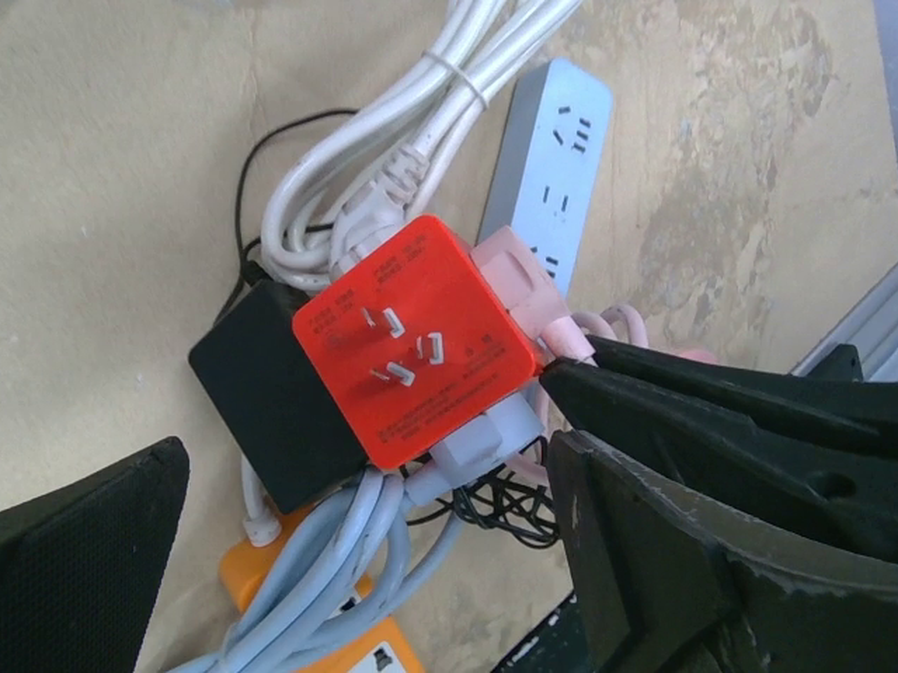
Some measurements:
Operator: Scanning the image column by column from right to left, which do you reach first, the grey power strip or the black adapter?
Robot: The grey power strip
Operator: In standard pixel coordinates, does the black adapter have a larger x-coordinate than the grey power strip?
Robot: No
